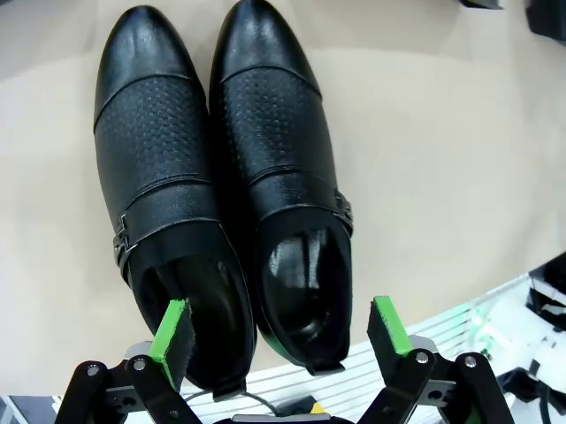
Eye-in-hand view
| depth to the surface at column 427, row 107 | 29.1 centimetres |
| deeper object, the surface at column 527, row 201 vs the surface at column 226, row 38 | The surface at column 527, row 201 |
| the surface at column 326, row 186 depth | 19.1 centimetres |
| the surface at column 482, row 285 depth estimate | 37.9 centimetres |
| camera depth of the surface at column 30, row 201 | 20.5 centimetres |
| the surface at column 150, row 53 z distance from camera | 17.6 centimetres |
